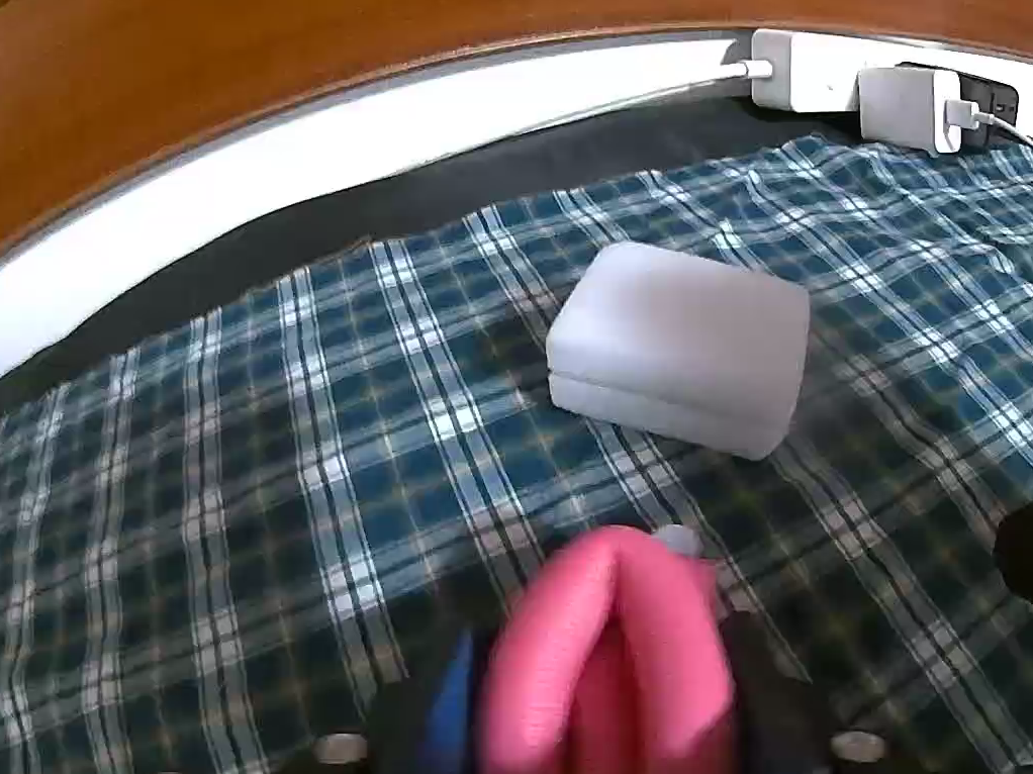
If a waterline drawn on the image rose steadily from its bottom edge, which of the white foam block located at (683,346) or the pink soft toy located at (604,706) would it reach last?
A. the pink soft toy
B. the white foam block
B.
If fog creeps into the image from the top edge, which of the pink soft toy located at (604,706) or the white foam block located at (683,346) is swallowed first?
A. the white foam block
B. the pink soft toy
A.
